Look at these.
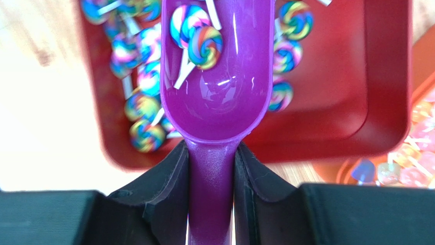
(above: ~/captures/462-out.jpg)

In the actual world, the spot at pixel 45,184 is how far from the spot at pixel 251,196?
I get 26.7 centimeters.
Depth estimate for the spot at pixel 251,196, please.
Depth: 7.2 centimeters.
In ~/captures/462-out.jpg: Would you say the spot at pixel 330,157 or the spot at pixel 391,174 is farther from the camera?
The spot at pixel 391,174 is further.
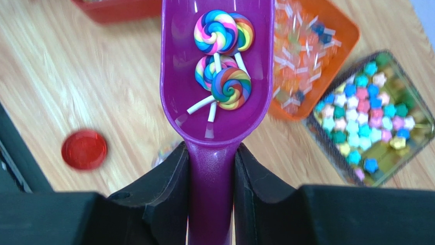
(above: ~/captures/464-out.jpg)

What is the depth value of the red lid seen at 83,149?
The camera is 37.4 centimeters from the red lid seen at 83,149.
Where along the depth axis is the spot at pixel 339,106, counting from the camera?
About 43.2 centimeters from the camera.
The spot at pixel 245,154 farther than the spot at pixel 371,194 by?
8.5 centimeters.
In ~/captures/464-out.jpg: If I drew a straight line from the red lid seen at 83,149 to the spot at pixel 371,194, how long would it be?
The distance is about 40.9 centimeters.
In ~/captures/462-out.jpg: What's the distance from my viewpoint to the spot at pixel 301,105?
Looks like 23.2 centimeters.
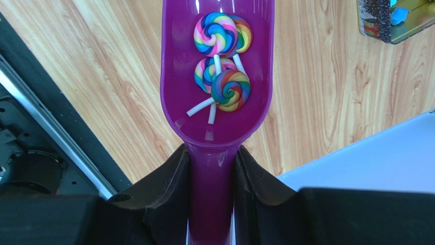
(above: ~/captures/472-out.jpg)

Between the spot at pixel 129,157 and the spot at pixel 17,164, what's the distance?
My estimate is 13.9 centimeters.
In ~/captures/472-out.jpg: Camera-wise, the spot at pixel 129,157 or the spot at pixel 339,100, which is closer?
The spot at pixel 129,157 is closer.
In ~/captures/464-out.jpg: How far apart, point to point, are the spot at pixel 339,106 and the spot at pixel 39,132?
Around 48.5 centimeters.
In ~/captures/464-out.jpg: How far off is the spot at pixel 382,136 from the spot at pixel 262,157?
Estimated: 21.7 centimeters.
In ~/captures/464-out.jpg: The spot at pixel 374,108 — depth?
It's roughly 44.2 centimeters from the lens.
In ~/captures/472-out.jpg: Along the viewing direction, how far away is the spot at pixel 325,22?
About 35.4 centimeters.
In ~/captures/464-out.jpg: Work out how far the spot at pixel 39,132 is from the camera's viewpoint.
The camera is 36.8 centimeters from the spot at pixel 39,132.
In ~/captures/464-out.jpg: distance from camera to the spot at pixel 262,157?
Maybe 42.8 centimeters.
